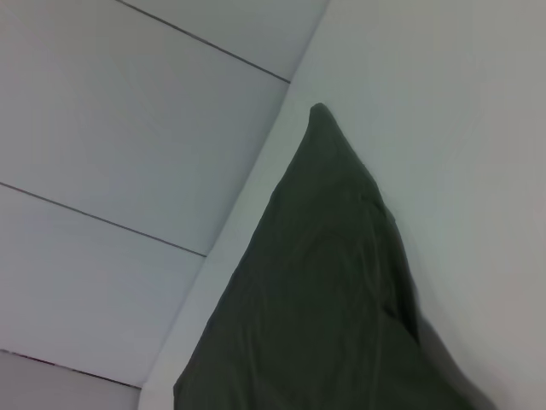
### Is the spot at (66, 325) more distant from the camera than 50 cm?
Yes.

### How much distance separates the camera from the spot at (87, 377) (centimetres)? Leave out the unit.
116.4

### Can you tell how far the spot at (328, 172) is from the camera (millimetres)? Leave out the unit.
554

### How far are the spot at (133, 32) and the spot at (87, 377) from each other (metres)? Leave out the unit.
0.757

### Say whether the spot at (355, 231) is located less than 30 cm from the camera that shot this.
No.

